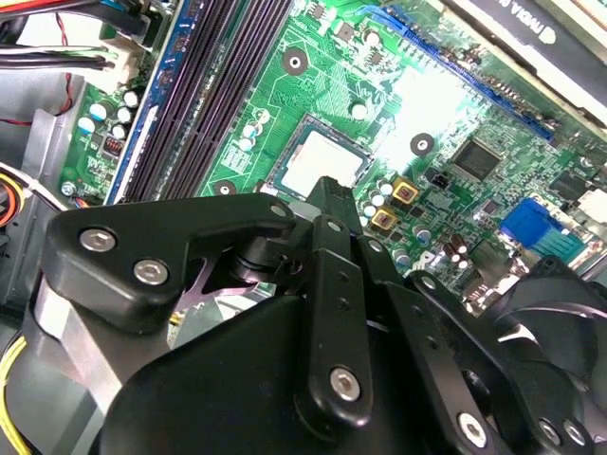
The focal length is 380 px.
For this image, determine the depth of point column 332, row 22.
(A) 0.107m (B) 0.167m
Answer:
(B) 0.167m
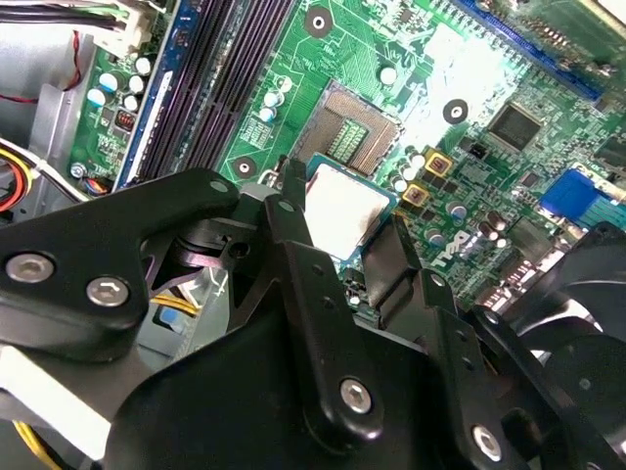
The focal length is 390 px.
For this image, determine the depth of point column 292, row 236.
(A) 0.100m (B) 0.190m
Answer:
(A) 0.100m
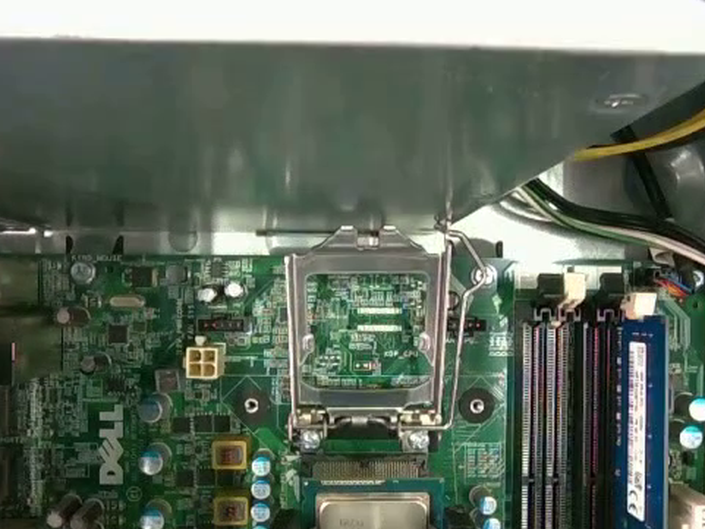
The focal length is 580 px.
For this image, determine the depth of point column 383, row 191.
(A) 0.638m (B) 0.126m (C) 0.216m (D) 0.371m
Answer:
(B) 0.126m
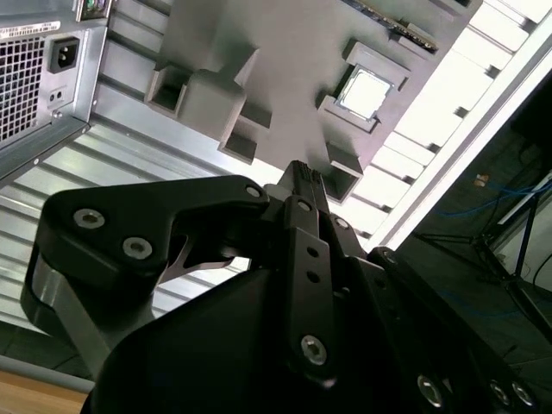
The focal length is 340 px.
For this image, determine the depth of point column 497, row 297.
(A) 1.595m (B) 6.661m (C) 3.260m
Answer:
(A) 1.595m
